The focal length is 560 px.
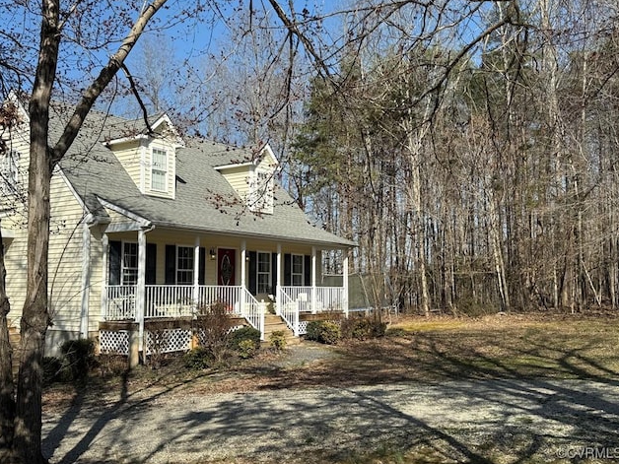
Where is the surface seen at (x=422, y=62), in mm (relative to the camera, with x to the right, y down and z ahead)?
(1115, -1675, 5535)

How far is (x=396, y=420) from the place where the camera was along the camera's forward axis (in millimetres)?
7683

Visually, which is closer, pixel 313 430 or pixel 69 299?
pixel 313 430

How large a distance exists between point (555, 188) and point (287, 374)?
16.0 metres

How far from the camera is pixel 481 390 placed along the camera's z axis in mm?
9789

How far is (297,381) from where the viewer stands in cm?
1143

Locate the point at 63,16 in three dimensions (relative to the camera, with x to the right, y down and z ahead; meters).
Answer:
(-2.67, -2.34, 6.07)

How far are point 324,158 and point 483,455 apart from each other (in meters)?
22.7

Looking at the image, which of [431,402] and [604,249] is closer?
[431,402]

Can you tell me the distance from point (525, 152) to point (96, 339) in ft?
60.3

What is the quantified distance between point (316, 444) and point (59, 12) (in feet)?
18.6

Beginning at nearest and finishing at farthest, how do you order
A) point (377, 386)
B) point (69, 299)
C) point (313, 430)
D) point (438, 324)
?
point (313, 430)
point (377, 386)
point (69, 299)
point (438, 324)

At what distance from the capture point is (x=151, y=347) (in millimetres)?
13117

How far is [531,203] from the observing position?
2320 centimetres

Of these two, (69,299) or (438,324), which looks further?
(438,324)

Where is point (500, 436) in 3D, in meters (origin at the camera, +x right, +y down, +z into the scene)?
(2.26, 2.43, 6.65)

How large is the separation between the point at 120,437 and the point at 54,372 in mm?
5704

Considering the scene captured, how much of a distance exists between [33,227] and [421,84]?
14.4ft

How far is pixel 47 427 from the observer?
8.14 m

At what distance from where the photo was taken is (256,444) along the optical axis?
265 inches

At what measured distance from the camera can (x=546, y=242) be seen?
23.6 m

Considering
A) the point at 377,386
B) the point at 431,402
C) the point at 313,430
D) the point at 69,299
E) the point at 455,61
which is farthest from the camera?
the point at 69,299

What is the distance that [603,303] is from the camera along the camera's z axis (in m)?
24.1
